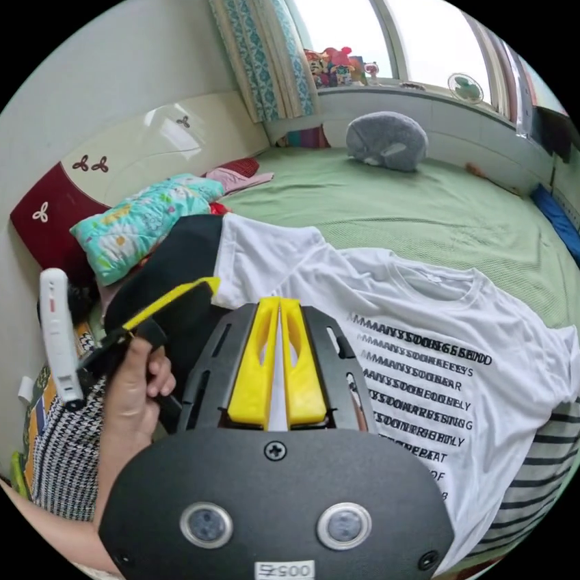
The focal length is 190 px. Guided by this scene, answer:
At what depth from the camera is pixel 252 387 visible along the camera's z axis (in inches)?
2.55

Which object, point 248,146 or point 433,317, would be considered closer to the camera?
point 433,317

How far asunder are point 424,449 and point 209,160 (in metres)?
1.460

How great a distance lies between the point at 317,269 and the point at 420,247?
10.87 inches

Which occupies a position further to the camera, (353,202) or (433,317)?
(353,202)

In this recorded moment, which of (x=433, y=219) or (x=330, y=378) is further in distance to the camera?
(x=433, y=219)

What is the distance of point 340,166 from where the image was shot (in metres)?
0.885

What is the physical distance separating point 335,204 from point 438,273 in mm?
390

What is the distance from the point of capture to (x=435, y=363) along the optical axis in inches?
9.21

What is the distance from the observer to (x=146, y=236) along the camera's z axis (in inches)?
18.73

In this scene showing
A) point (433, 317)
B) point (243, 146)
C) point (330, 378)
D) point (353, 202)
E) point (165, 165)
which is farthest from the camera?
point (243, 146)

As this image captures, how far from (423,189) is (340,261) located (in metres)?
0.648

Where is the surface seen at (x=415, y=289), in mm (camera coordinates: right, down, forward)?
(238, -5, 318)

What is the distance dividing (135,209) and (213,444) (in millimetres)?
709

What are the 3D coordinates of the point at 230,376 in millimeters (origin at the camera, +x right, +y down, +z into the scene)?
(-23, 33, 67)

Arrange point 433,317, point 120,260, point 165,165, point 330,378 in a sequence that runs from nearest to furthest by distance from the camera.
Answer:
point 330,378, point 433,317, point 120,260, point 165,165

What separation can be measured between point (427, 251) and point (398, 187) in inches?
17.39

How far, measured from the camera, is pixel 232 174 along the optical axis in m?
0.912

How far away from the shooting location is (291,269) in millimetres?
329

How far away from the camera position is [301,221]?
0.550 metres

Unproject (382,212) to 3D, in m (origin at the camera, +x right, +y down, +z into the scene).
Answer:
(0.280, -0.238, 0.518)

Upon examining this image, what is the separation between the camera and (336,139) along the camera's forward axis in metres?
1.136

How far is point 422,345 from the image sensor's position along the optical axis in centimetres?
25.9
